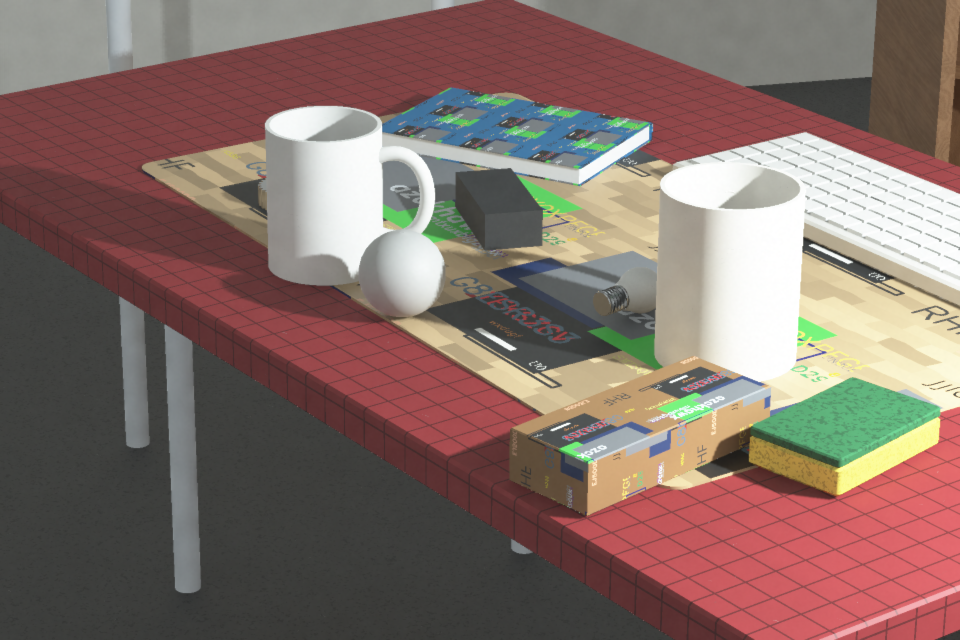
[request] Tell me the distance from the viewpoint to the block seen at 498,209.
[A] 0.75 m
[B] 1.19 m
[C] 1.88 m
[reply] C
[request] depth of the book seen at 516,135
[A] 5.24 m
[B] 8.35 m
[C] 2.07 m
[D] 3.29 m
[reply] C
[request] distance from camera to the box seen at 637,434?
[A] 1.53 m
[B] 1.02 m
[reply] A
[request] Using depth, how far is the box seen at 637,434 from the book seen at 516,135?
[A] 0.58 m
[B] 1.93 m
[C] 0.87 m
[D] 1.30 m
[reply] A
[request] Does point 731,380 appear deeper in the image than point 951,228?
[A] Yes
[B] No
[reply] B
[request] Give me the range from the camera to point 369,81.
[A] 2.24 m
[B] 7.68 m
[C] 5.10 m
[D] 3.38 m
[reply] A
